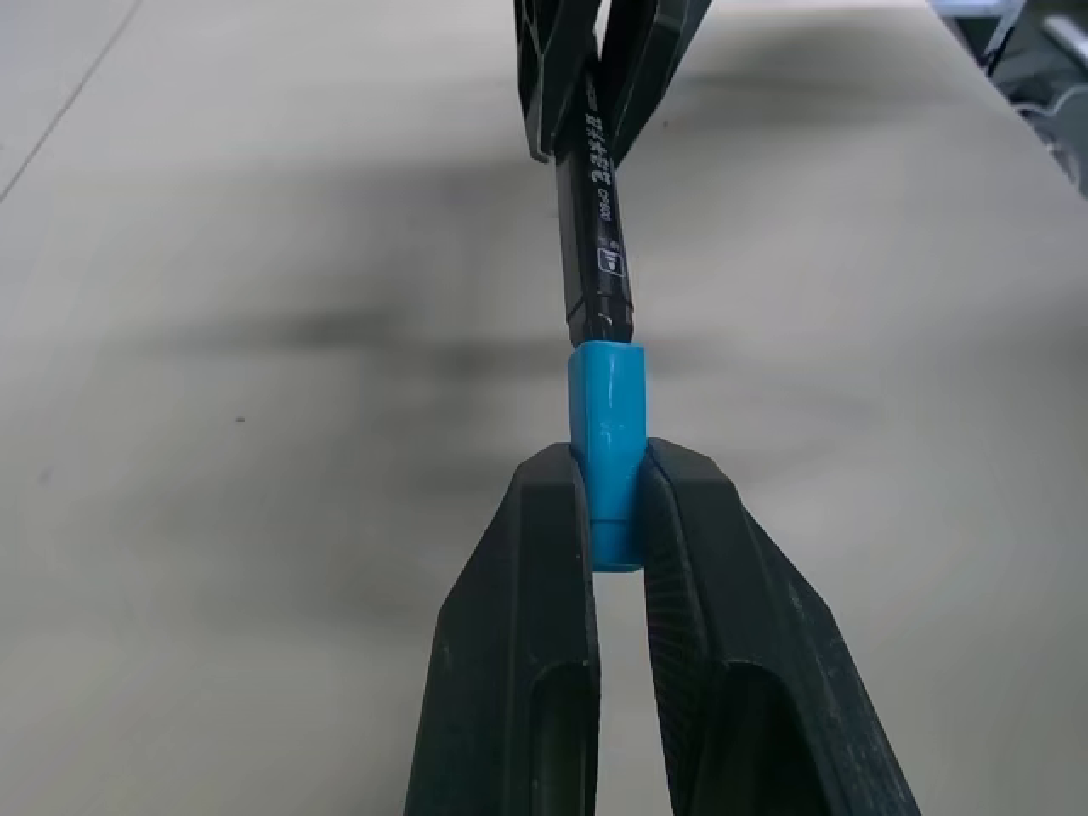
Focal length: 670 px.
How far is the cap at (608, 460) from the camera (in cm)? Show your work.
Real size ≈ 3.3 cm
Opposite edges: (608, 342), (608, 570)
Apparent size = 570 - 342 = 228 px
Distance = focal length * real size / apparent size = 670 * 3.3 / 228 = 9.7 cm
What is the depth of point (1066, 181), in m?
0.25
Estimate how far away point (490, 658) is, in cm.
6.1
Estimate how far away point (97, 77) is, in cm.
30.3
